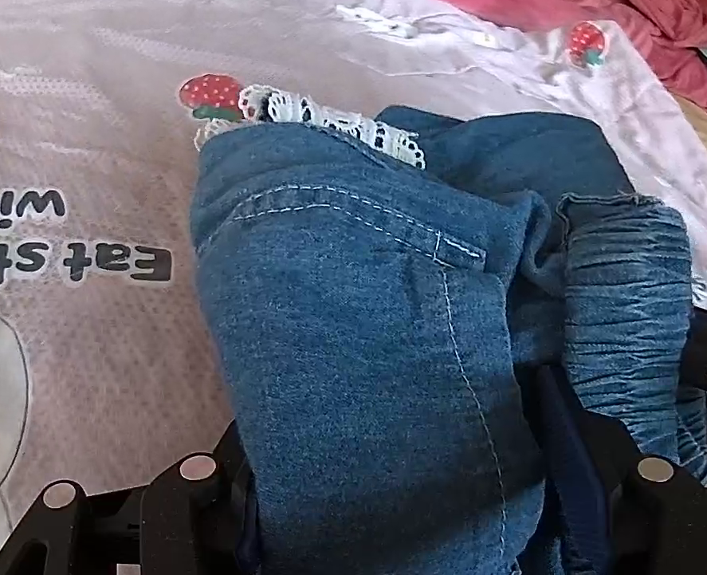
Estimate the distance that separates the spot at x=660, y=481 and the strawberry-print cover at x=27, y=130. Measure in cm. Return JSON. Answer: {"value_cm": 32.0}
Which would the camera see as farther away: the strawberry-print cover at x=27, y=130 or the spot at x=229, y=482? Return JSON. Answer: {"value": "strawberry-print cover at x=27, y=130"}
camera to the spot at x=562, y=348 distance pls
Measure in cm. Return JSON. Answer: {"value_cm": 11.6}
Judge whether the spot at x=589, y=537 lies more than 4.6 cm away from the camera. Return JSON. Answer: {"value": true}
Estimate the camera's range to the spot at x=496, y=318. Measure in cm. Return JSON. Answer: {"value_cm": 10.9}
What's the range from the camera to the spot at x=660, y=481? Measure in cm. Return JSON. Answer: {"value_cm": 6.5}
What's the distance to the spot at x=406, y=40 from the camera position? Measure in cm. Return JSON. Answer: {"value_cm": 46.9}
